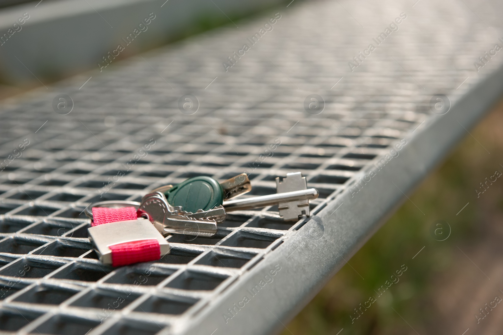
Determine the distance from the pink webbing keychain near (124, 237) to the key with green plastic head near (205, 192). Report lengths in mm. Roughly is fine. Reply in plain English. Just about 63 millimeters.
What is the distance between the camera and the key with green plastic head near (205, 192) (mm)? Roughly is fine. Reply in plain English. Roughly 402 millimeters from the viewpoint.
Work out how far the key ring is from the camera's viewpoint. Report lengths in mm. Roughly is fine. Reply in plain English. Estimated at 425 millimeters.
How far back from the lens is the pink webbing keychain (mm)? Roughly is fine. Reply in plain English. Around 357 millimeters.
